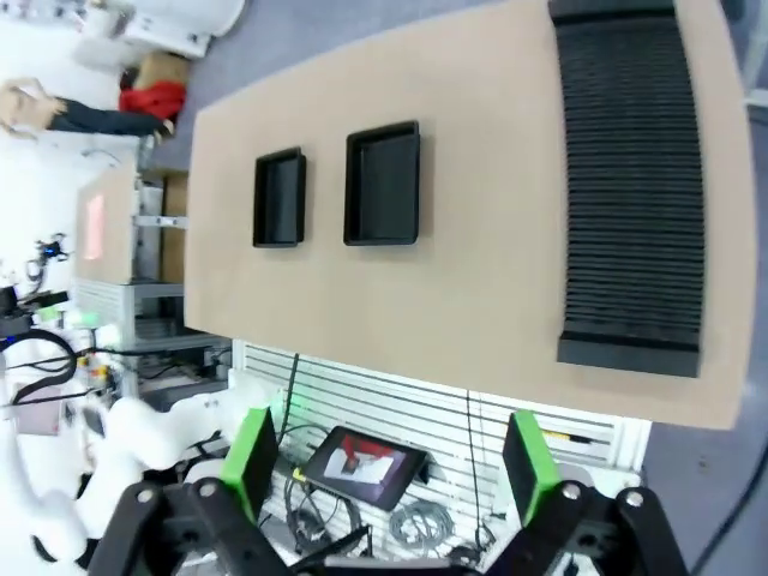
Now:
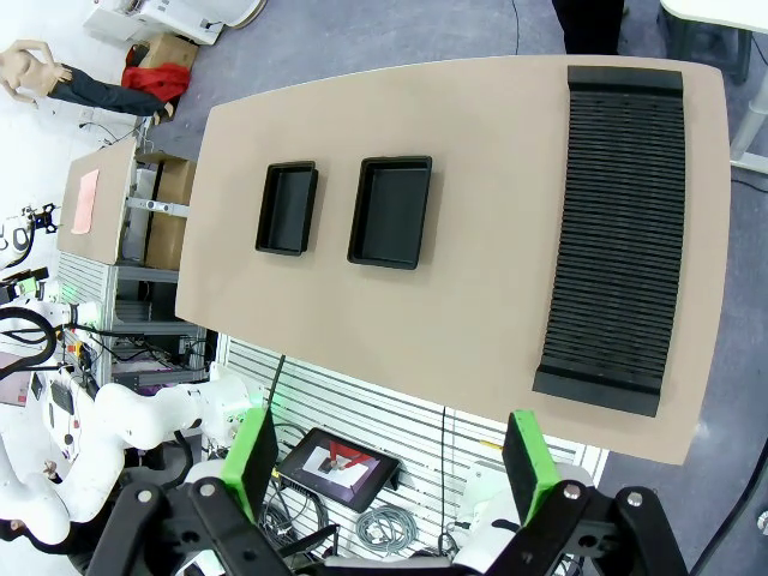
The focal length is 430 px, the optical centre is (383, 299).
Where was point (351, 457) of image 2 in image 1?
[374, 453]
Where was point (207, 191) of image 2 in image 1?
[201, 196]
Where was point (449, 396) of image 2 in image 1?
[464, 380]
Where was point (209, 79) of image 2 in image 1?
[204, 91]
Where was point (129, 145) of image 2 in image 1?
[128, 165]
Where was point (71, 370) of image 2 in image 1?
[98, 394]
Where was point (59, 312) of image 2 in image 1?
[78, 338]
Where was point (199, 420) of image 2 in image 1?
[219, 431]
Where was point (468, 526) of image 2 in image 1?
[504, 516]
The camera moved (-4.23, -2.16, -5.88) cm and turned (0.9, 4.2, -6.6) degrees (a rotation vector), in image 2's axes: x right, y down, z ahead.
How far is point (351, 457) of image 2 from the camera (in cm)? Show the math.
Match in image 1: (374, 453)
Lens distortion: too large to triangulate
Depth by eye: about 89.3 cm
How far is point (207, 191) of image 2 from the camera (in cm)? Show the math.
Match in image 1: (201, 196)
Lens distortion: too large to triangulate
Depth by eye: about 104.2 cm
